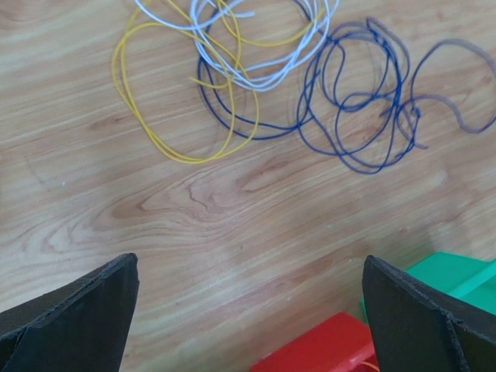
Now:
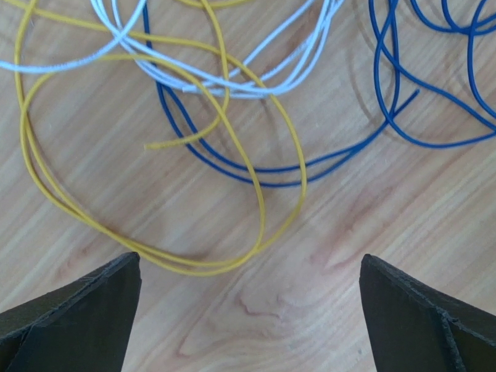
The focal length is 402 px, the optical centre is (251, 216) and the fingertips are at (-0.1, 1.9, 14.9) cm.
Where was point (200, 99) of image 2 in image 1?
[219, 74]
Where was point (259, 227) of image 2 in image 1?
[219, 150]
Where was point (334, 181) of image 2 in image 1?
[263, 145]
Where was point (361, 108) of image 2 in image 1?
[287, 116]
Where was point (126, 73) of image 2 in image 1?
[187, 45]
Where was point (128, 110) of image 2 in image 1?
[179, 61]
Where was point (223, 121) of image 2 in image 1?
[228, 87]
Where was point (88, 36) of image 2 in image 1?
[179, 19]
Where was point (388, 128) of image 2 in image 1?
[297, 131]
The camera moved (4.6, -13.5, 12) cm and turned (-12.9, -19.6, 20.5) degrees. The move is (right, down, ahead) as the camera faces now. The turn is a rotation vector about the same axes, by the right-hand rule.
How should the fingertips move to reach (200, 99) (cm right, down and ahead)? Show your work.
Same point in image 1: (219, 74)
Lens distortion: small
Corrected for the turn = (219, 74) rotated by (12.9, 19.6, -20.5) degrees = (288, -42)
Disparity in y = -42 - 99 = -141 px
Pixels from centre = -42 - 216 = -258 px
Depth = (focal length * move down - pixels from centre * move ahead) / disparity = (402 * (-13.5) - (-258) * 12) / (-141) = (-5427 - (-3096)) / (-141) = -2331 / (-141) = 16.5 cm
Right of the camera = (x - centre x) * depth / focal length = (200 - 251) * 16.5 / 402 = -2.1 cm
Down from the camera = (y - centre y) * depth / focal length = (99 - 216) * 16.5 / 402 = -4.8 cm
From the fingertips = (right, down, depth) - fingertips = (-2.1, -4.8, 16.5) - (-0.1, 1.9, 14.9) = (-2.0, -6.7, 1.6) cm
Would closing now pinch that exact spot? no
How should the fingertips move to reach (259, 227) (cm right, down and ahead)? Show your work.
Same point in image 1: (219, 150)
Lens distortion: small
Corrected for the turn = (219, 150) rotated by (12.9, 19.6, -20.5) degrees = (318, 42)
Disparity in y = 42 - 227 = -185 px
Pixels from centre = 42 - 216 = -174 px
Depth = (focal length * move down - pixels from centre * move ahead) / disparity = (402 * (-13.5) - (-174) * 12) / (-185) = (-5427 - (-2088)) / (-185) = -3339 / (-185) = 18.0 cm
Right of the camera = (x - centre x) * depth / focal length = (259 - 251) * 18.0 / 402 = 0.4 cm
Down from the camera = (y - centre y) * depth / focal length = (227 - 216) * 18.0 / 402 = 0.5 cm
From the fingertips = (right, down, depth) - fingertips = (0.4, 0.5, 18.0) - (-0.1, 1.9, 14.9) = (0.5, -1.4, 3.1) cm
Would closing now pinch that exact spot? no
